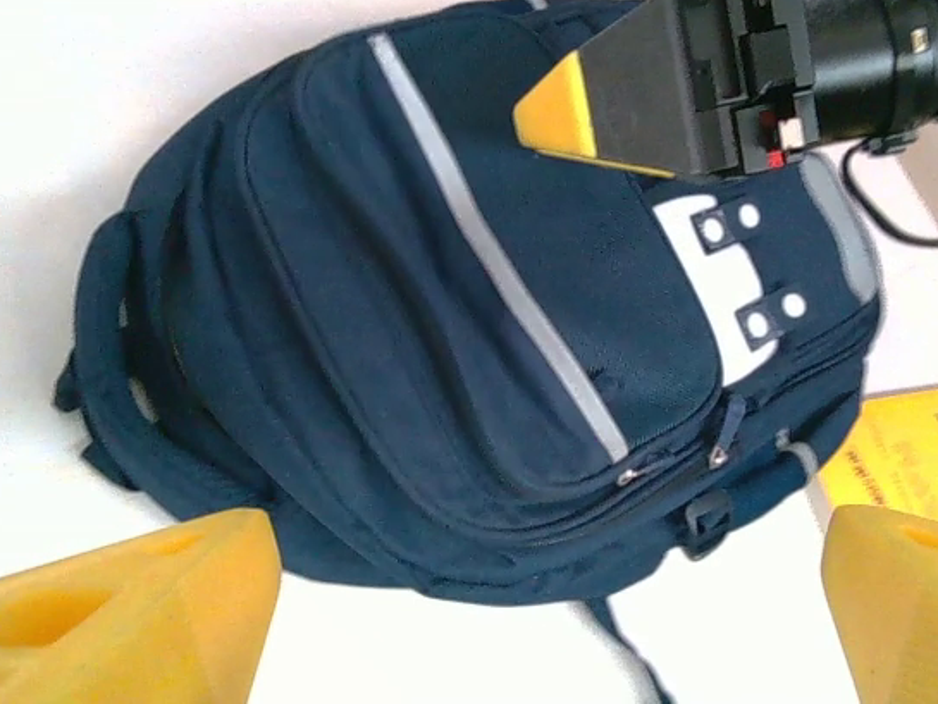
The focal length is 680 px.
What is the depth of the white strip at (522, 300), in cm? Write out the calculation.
Physical span ≈ 23.0 cm
Opposite edges: (369, 39), (617, 461)
Span in pixels = √((617 − 369)² + (461 − 39)²) = 489 px
Distance from the camera = focal length × physical span ÷ span in pixels = 680 × 23.0 ÷ 489 = 32.0 cm
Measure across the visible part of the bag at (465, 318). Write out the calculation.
Physical span ≈ 33.9 cm
Opposite edges: (212, 103), (723, 538)
Span in pixels = √((723 − 212)² + (538 − 103)²) = 671 px
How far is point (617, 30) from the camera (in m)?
0.22
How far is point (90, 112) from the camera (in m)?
0.37
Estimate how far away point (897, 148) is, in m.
0.25
